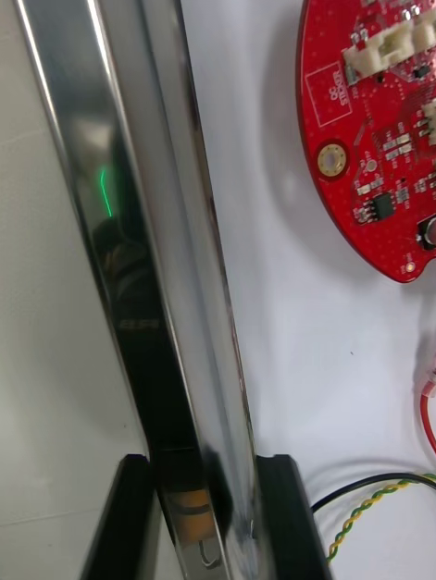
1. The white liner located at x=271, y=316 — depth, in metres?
0.10 m from the camera.
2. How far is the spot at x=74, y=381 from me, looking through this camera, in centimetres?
The depth is 10 cm.
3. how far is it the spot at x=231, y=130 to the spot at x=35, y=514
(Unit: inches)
I get 5 in.
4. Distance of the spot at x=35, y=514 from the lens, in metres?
I'd estimate 0.12 m.
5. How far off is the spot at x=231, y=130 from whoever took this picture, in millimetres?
Depth: 81 mm.
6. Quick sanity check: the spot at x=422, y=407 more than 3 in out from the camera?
Yes
